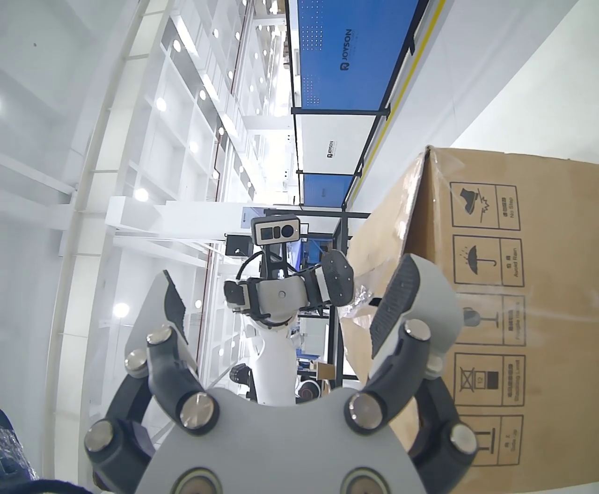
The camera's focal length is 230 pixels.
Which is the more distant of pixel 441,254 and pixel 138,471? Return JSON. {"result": "pixel 441,254"}
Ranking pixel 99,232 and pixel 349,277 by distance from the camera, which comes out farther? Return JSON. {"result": "pixel 99,232"}
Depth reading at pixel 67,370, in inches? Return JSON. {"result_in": 101.8}
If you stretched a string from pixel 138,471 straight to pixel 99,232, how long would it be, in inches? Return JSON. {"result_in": 147.2}
